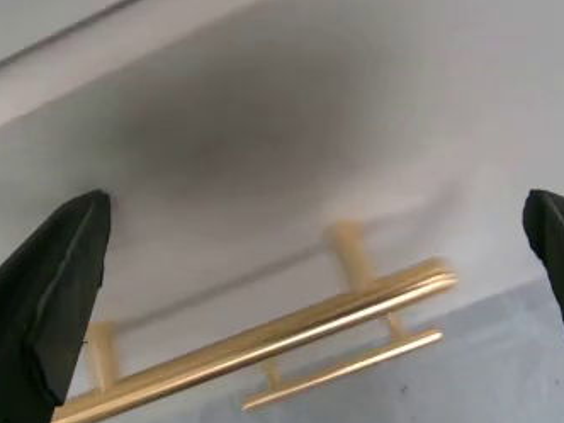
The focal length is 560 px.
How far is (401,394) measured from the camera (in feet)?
1.94

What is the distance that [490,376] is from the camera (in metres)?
0.58

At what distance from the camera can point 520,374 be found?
574 mm

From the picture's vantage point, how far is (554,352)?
22.39 inches
